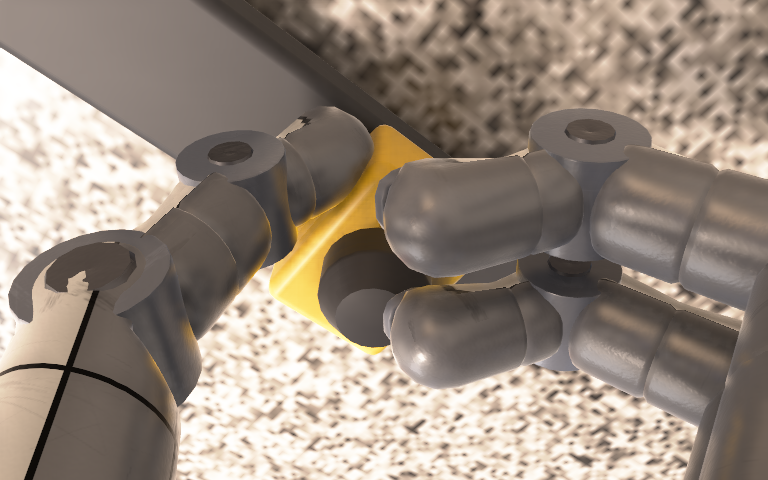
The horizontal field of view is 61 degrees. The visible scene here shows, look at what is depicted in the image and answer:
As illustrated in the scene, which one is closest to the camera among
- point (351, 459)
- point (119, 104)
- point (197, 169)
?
point (197, 169)

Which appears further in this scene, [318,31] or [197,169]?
[318,31]

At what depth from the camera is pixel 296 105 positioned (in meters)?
0.134

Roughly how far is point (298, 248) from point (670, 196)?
74 mm

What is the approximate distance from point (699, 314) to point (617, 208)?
0.026m

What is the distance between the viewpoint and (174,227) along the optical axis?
9.2 centimetres

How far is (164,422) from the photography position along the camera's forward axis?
0.237 ft

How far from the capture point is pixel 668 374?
90 mm

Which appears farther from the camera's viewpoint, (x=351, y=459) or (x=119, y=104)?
(x=351, y=459)

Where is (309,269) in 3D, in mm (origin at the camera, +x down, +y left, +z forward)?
(6, 15, 130)

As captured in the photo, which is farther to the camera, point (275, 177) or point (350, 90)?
point (350, 90)

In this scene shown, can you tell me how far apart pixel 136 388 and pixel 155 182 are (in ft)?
0.328

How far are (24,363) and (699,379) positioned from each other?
84mm

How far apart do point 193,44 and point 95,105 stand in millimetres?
26

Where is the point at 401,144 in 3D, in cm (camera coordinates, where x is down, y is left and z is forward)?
(-1.9, -0.4, 13.0)

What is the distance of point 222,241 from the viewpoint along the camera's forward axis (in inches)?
3.77

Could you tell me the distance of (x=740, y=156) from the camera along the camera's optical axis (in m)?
0.153

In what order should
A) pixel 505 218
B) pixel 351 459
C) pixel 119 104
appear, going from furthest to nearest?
1. pixel 351 459
2. pixel 119 104
3. pixel 505 218

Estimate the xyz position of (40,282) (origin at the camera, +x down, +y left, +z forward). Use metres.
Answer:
(0.005, 0.043, 0.082)

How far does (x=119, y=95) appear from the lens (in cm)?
13.4

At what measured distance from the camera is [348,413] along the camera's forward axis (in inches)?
8.06

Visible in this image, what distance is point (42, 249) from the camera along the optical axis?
6.83 inches
